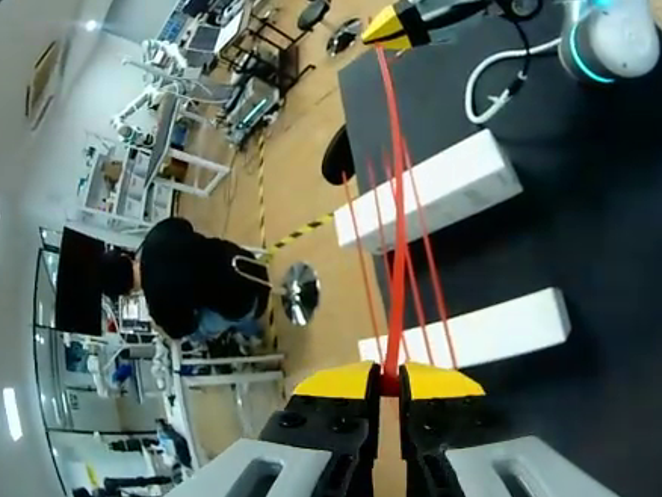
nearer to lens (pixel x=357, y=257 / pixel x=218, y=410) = Pixel x=357, y=257
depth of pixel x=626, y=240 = 29 centimeters
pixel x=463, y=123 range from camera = 50 centimeters
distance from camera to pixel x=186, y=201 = 404 centimeters
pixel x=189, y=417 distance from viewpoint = 143 centimeters
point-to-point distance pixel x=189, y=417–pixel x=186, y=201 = 323 centimeters
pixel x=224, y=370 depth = 232 centimeters
